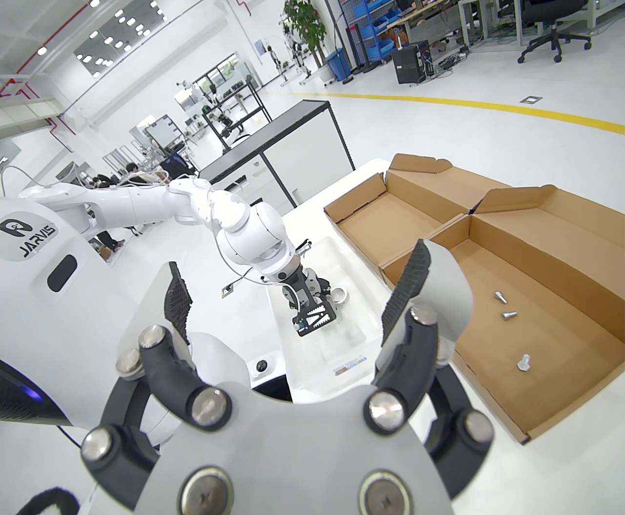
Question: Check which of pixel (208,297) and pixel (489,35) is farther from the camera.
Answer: pixel (489,35)

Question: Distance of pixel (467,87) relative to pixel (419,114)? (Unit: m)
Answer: 0.62

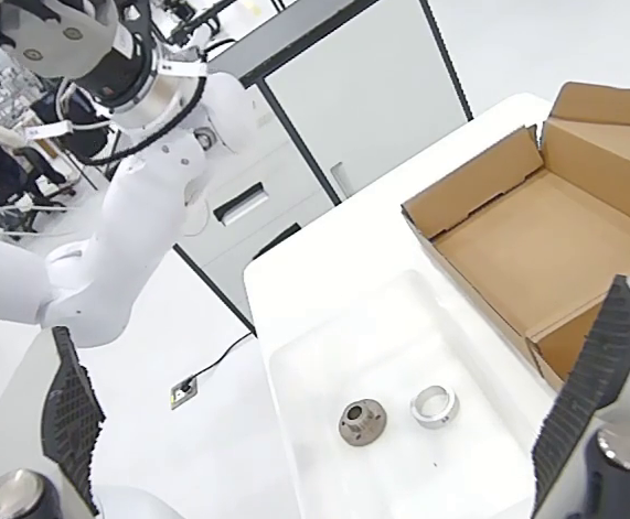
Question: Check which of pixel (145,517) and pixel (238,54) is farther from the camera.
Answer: pixel (238,54)

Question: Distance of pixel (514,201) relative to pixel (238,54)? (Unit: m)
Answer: 0.67

